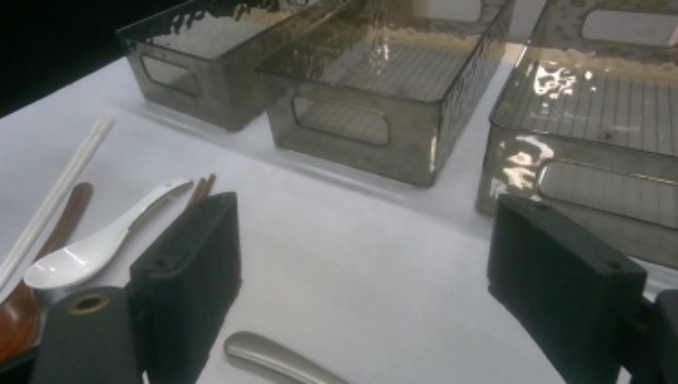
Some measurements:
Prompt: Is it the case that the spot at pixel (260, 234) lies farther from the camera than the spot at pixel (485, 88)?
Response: No.

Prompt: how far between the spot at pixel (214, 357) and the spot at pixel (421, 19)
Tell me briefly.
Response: Estimated: 16.9 inches.

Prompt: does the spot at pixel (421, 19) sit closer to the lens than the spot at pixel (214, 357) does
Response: No.

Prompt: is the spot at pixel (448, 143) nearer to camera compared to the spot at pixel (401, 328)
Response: No.

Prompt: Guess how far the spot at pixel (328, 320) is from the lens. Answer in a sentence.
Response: The spot at pixel (328, 320) sits about 9.3 inches away.

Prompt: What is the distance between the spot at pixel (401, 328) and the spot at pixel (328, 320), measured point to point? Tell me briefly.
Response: approx 1.7 inches

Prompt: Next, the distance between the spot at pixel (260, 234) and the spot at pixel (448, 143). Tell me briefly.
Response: roughly 6.4 inches

